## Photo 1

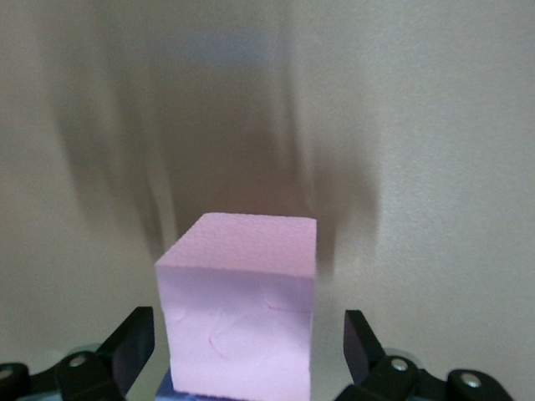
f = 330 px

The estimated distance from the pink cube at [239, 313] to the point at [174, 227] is 77 millimetres.
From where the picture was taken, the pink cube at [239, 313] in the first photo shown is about 119 millimetres away.
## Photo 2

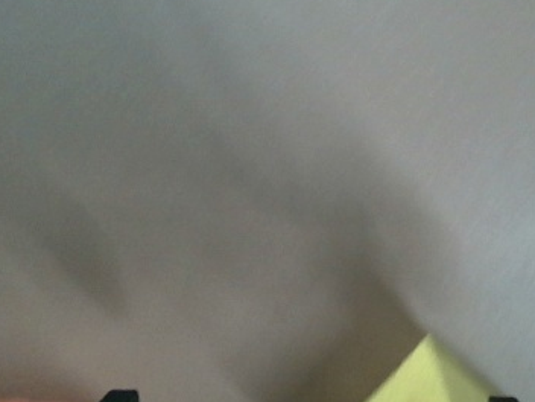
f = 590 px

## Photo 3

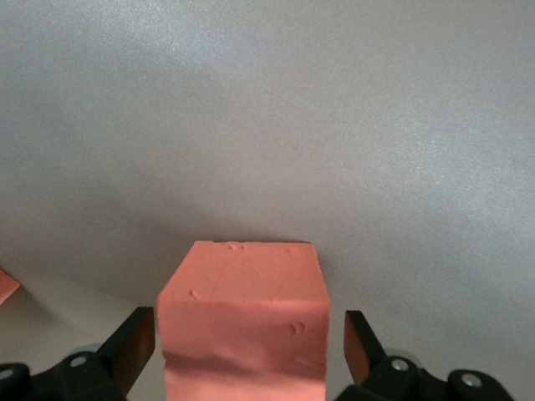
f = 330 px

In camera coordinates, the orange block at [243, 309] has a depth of 114 millimetres.
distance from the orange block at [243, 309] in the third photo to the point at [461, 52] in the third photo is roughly 149 millimetres
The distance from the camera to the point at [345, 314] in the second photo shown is 197 millimetres.
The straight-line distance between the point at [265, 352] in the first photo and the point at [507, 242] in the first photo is 128 millimetres.
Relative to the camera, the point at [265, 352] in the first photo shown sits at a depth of 123 millimetres.
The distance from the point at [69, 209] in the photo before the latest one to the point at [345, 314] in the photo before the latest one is 98 millimetres.
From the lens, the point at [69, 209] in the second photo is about 206 millimetres away.
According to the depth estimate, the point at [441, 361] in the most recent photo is 188 millimetres from the camera.
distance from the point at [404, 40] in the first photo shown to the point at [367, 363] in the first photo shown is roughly 129 millimetres
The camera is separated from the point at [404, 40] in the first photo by 135 millimetres.
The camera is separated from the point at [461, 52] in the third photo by 148 millimetres.
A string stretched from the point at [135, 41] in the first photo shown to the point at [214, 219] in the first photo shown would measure 91 millimetres.
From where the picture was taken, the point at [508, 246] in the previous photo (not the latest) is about 185 millimetres away.
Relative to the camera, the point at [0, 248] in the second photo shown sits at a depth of 212 millimetres.
